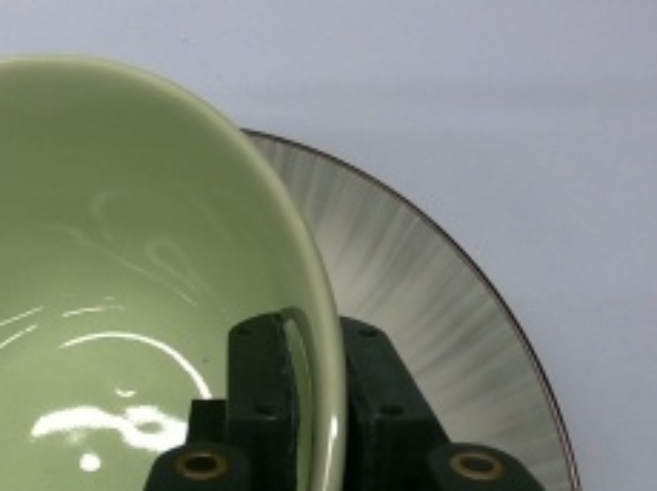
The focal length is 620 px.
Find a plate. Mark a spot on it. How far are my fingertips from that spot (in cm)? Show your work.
Where the fingertips would meet: pixel (299, 364), depth ≈ 11.2 cm
Plate: pixel (444, 298), depth ≈ 12.9 cm
Forward = object depth − fingertip depth = 12.9 − 11.2 = 1.7 cm
Right of the fingertips ≈ 3.1 cm
Down from the fingertips ≈ -1.3 cm
Distance = √(forward² + right² + down²) = √(1.7² + 3.1² + (-1.3)²) = 3.8 cm
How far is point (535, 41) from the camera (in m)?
0.182
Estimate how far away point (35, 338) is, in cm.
15.4
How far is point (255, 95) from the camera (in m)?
0.188
